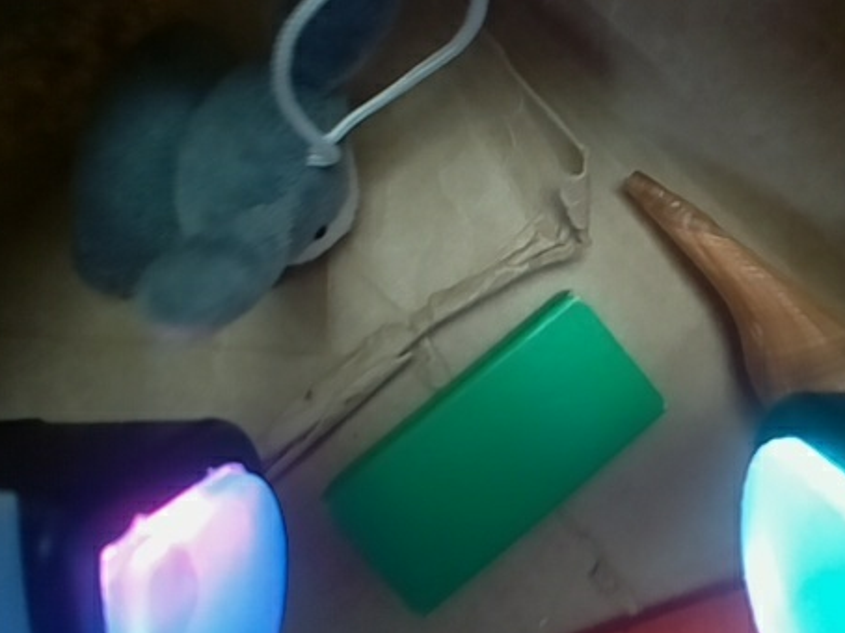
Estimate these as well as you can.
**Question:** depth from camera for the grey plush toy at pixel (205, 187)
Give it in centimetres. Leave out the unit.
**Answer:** 9

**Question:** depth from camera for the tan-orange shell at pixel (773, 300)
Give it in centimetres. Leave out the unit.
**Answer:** 11

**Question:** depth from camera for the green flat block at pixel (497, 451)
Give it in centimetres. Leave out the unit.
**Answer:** 11

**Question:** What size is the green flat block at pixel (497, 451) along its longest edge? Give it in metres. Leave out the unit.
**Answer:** 0.06

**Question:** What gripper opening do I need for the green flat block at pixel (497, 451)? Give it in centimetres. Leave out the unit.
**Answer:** 3

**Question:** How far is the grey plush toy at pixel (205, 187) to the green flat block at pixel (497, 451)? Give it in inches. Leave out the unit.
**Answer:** 3

